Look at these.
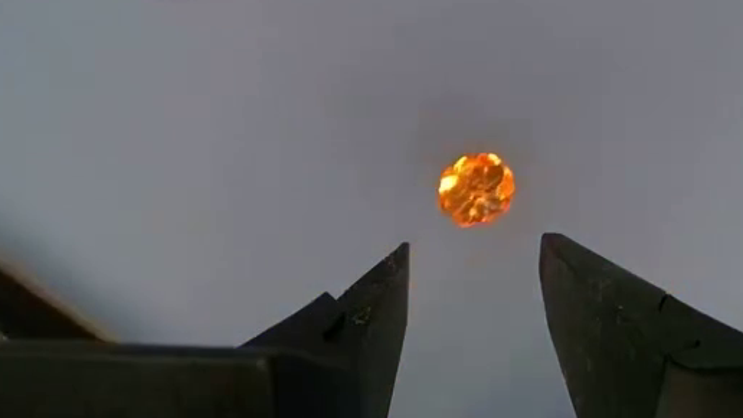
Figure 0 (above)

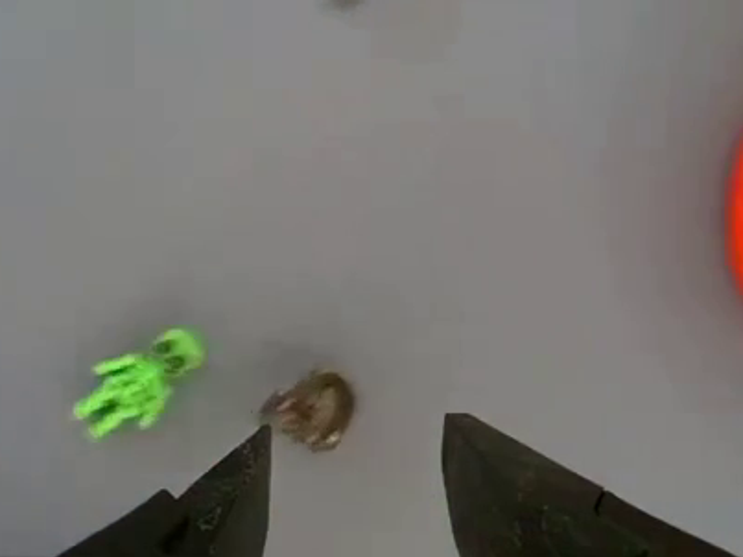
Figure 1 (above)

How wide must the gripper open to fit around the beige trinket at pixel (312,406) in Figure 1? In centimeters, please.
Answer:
1.9 cm wide.
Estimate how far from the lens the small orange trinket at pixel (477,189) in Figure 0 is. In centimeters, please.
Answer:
It's about 15.0 cm away.
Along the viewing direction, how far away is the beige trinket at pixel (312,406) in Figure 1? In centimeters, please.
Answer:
Estimated at 15.3 cm.
